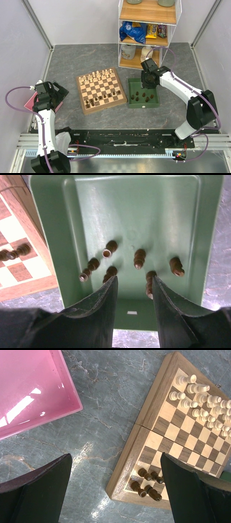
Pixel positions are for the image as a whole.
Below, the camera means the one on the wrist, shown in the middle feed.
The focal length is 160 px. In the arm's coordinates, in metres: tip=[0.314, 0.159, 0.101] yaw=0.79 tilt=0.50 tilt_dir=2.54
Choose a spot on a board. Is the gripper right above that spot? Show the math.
Board: at (6, 218)
Where the gripper would land: (139, 258)
Offset right in the image ≈ -0.175 m
Offset up in the image ≈ 0.050 m
Image right, in the arm's axes = (cos(yaw), sin(yaw)) = (cos(0.79), sin(0.79)) = (0.704, 0.710)
Image up, in the arm's axes = (-sin(yaw), cos(yaw)) = (-0.710, 0.704)
Move = offset right * image right + offset up * image up = -0.175 * (0.704, 0.710) + 0.050 * (-0.710, 0.704) = (-0.159, -0.089) m
Target = tip + move = (0.314, 0.159) + (-0.159, -0.089) = (0.155, 0.070) m
Distance to move = sqrt((-0.159)^2 + (-0.089)^2) = 0.182 m
Lined up (within 0.02 m)? 0.182 >= 0.02, so no
